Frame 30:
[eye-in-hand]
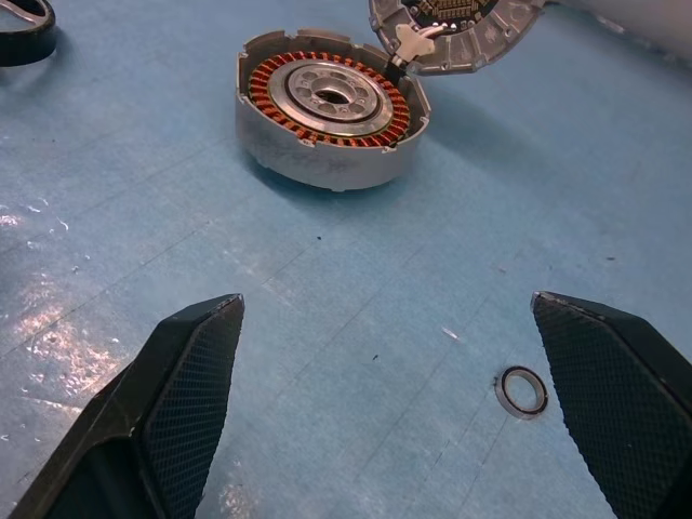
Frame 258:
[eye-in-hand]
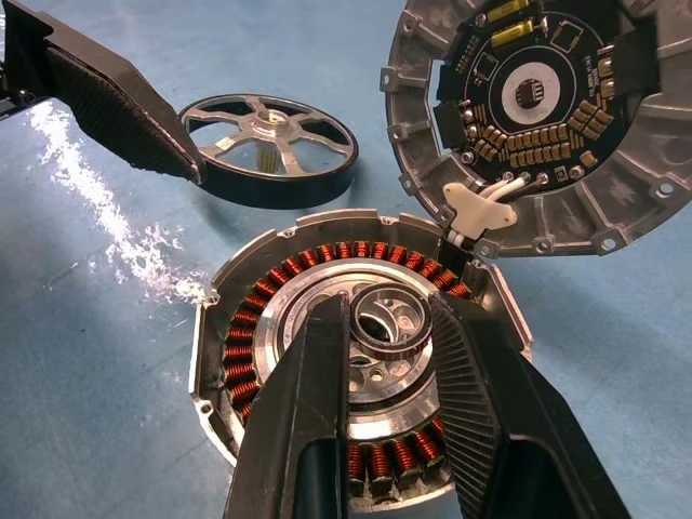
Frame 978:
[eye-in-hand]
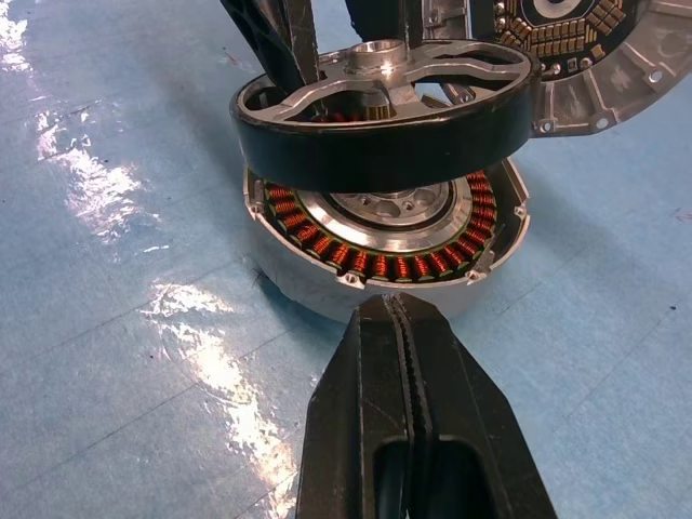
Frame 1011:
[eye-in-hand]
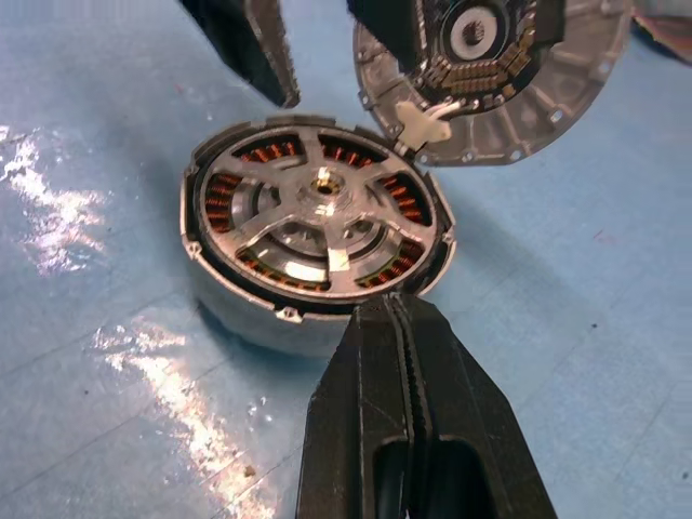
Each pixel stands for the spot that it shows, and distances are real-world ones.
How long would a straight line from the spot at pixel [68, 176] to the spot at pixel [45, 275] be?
Close to 5.1 cm.
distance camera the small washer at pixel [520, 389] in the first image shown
Close to 18.7 cm.
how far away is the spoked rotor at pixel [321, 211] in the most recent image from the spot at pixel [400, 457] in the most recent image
They're about 9.5 cm apart.
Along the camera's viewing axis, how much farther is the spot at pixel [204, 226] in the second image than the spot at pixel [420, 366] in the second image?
Around 8.4 cm deeper.
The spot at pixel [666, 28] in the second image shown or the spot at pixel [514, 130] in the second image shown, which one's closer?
Should be the spot at pixel [666, 28] in the second image shown.
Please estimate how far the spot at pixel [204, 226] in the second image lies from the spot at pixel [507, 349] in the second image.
16.3 cm
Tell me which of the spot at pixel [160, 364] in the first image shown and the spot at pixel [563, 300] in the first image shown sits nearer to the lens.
It looks like the spot at pixel [160, 364] in the first image shown is nearer.
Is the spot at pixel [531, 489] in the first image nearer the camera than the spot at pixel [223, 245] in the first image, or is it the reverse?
The spot at pixel [531, 489] in the first image, it seems.
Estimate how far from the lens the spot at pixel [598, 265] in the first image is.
I'd say 25.2 cm.
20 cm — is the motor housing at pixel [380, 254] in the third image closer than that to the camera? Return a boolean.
True
